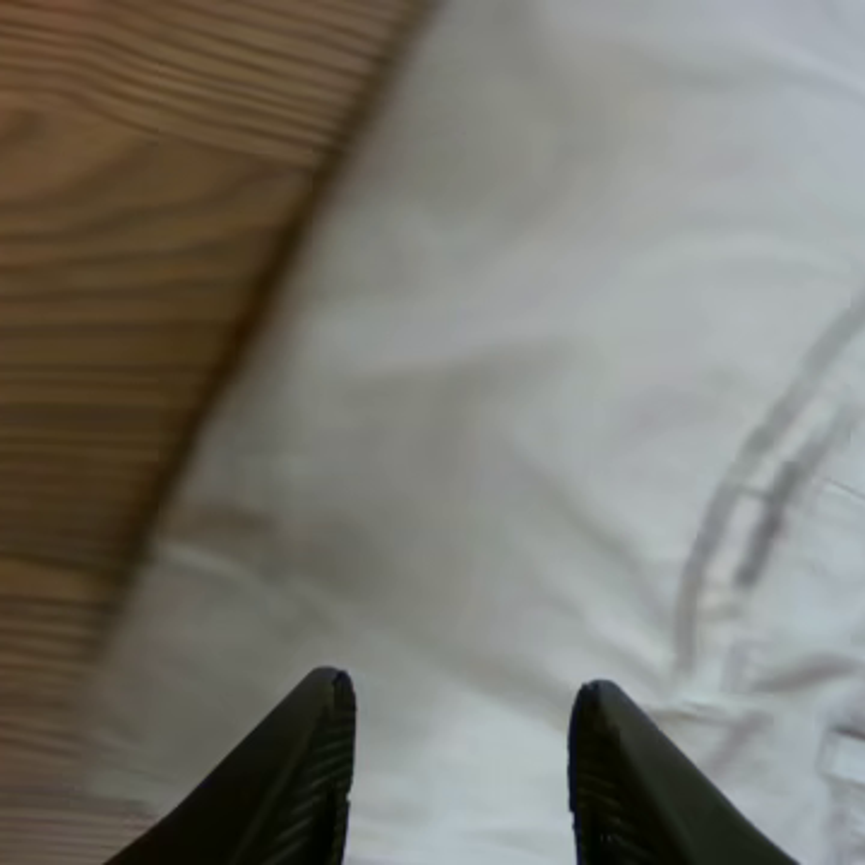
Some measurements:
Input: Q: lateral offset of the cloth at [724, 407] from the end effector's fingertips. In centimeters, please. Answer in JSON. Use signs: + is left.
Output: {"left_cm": -8.3}
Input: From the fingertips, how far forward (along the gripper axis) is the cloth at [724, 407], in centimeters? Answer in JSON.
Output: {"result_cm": 15.9}
